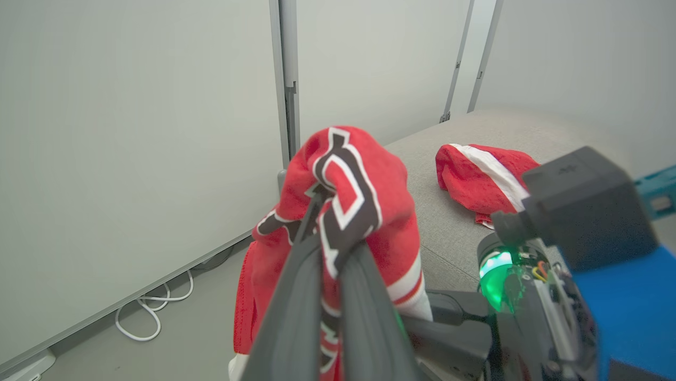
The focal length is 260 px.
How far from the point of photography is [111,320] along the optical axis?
64.4 cm

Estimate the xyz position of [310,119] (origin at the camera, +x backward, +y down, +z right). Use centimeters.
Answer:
(-82.1, -22.6, -8.6)

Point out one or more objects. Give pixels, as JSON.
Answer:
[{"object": "lettered red garment", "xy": [368, 174]}]

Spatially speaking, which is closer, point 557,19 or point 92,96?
point 92,96

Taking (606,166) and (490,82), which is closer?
(606,166)

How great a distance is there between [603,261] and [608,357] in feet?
0.092

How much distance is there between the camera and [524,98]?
1.210 m

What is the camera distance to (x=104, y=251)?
0.543 meters

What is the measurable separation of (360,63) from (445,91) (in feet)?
2.500

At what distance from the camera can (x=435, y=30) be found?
1101 mm

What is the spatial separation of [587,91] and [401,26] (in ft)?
2.672

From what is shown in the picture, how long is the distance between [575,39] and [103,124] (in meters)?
1.560

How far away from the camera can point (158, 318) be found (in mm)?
655

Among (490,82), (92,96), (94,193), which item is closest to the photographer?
(92,96)

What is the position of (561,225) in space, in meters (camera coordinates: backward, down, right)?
(-0.081, 0.011, 0.071)

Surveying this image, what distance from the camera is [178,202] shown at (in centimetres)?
62.1

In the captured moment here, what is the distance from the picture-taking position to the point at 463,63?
1.363 metres

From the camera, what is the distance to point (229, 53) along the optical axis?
0.567 meters
